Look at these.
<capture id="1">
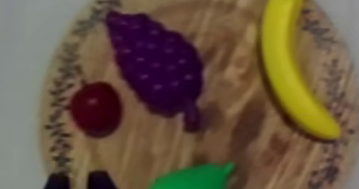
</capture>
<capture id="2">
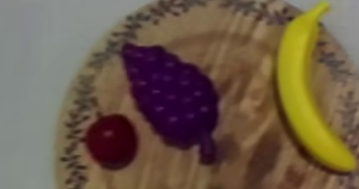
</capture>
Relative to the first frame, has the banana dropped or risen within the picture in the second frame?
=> dropped
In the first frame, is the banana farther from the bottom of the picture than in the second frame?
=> yes
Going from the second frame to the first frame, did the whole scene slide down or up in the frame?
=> up
